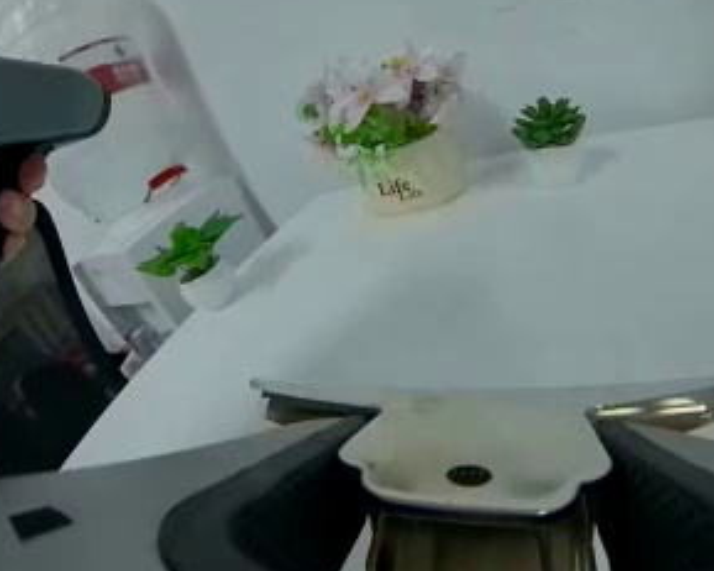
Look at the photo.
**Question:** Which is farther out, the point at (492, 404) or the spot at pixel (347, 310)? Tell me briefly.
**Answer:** The spot at pixel (347, 310) is farther.

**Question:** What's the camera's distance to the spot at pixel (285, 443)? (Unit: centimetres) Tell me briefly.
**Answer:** Maybe 10.0 centimetres.

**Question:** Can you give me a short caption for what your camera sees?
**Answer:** Three potted plants on a tabletop

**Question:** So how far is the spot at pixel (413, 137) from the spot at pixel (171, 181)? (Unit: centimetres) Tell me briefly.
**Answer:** 55.8 centimetres or so.

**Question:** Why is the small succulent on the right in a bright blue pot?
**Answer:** Its pot is white, not blue.

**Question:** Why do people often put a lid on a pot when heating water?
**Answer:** A lid traps heat and steam, so the water boils faster.

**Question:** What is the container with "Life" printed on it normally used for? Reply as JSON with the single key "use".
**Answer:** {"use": "holding flowers or plants"}

